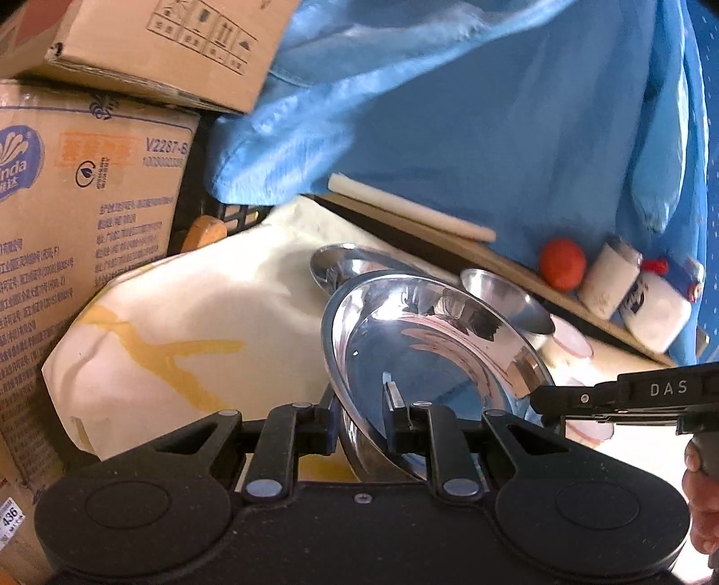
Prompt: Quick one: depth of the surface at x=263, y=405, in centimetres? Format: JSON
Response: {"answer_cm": 18.2}

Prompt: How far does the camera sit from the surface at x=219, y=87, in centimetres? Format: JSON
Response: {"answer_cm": 16.7}

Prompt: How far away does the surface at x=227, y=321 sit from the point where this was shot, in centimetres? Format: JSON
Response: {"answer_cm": 22.5}

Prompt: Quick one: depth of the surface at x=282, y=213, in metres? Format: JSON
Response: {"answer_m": 0.406}

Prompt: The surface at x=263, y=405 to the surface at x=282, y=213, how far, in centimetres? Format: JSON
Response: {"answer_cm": 28.8}

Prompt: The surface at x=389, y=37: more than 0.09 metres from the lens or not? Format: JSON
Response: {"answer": true}

